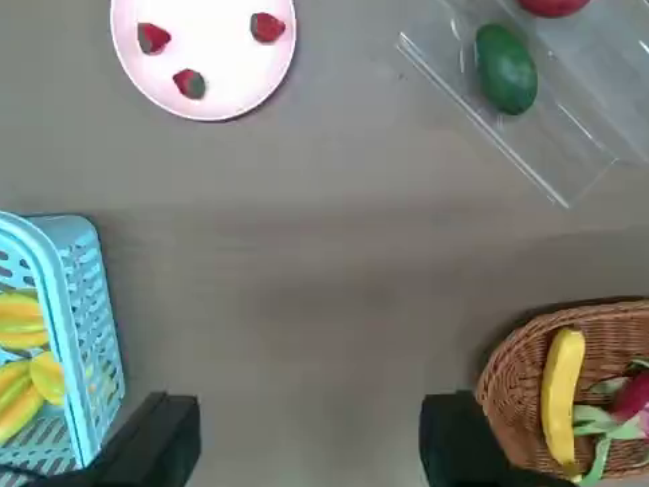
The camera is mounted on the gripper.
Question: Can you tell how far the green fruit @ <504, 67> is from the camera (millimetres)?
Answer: The green fruit @ <504, 67> sits about 516 mm away.

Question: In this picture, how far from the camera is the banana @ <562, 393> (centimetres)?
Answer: 64.2 cm from the camera.

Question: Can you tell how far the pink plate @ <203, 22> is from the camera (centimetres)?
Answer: I'd say 57.4 cm.

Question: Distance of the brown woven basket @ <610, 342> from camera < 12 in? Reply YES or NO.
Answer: NO

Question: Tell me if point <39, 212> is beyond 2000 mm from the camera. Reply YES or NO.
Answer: NO

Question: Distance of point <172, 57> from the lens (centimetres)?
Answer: The camera is 58.2 cm from point <172, 57>.

